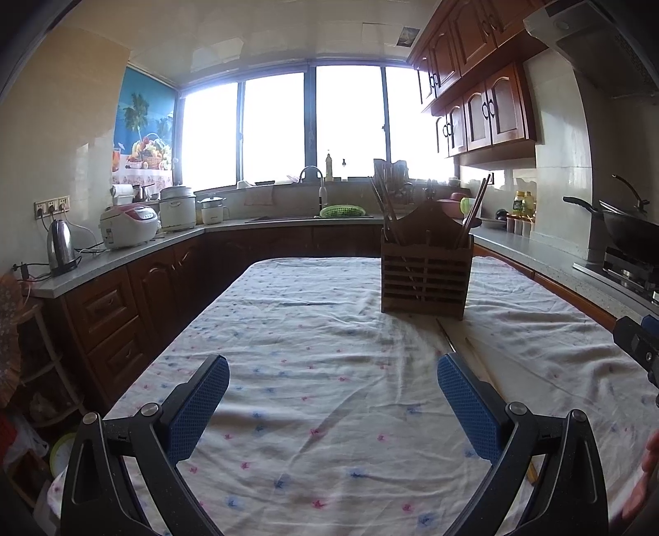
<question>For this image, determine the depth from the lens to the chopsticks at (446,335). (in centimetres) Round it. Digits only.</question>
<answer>33</answer>
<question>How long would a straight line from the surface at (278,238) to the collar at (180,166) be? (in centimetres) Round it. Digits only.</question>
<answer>No collar in view.</answer>
